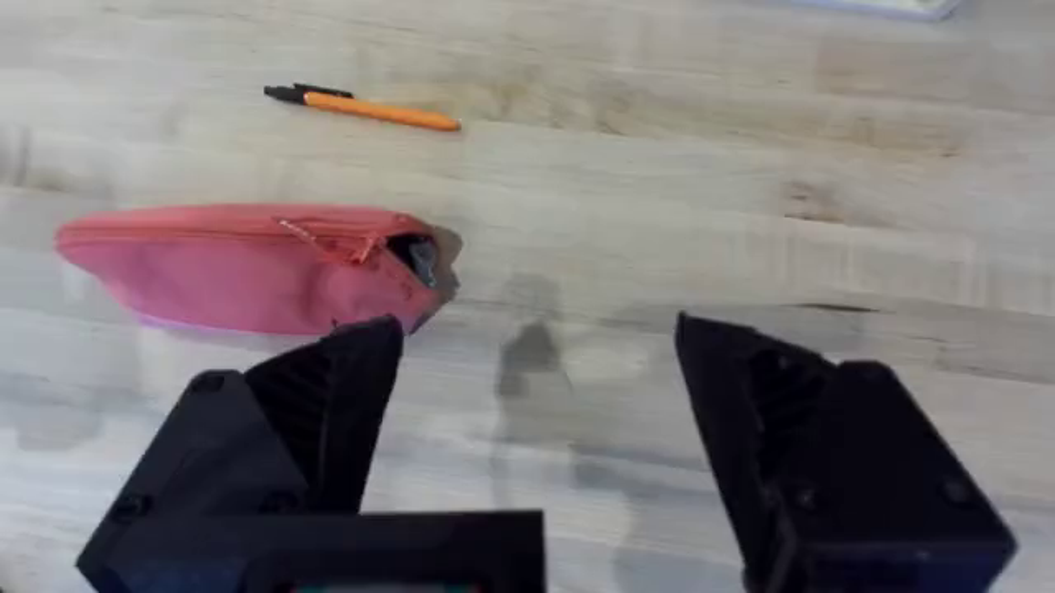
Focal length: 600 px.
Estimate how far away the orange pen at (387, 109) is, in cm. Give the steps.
Actual span ≈ 14.6 cm
Opposite edges: (266, 87), (459, 123)
Apparent span = √((459 - 266)² + (123 - 87)²) = 196 px
Distance from the camera = focal length × actual span / apparent span = 600 × 14.6 / 196 = 44.7 cm
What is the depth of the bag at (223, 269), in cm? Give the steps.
Actual span ≈ 21.5 cm
Opposite edges: (84, 269), (434, 269)
Apparent span = 434 - 84 = 350 px
Distance from the camera = focal length × actual span / apparent span = 600 × 21.5 / 350 = 36.9 cm
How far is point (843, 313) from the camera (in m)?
0.408
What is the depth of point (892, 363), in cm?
40.3
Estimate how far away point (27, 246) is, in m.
0.451
